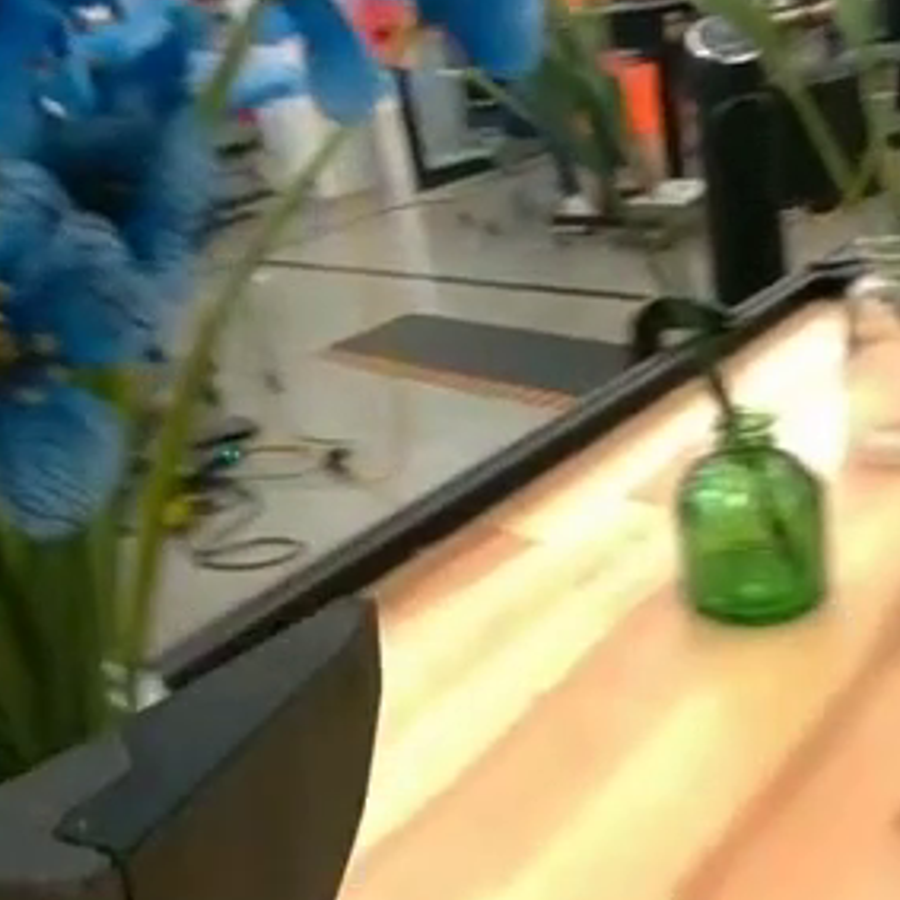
Can u tell how long the green vase is Answer: 8.6 cm
how wide the green vase is? Answer: 5.9 cm
I'd like the distance from the camera to the green vase. Answer: 41.6 cm
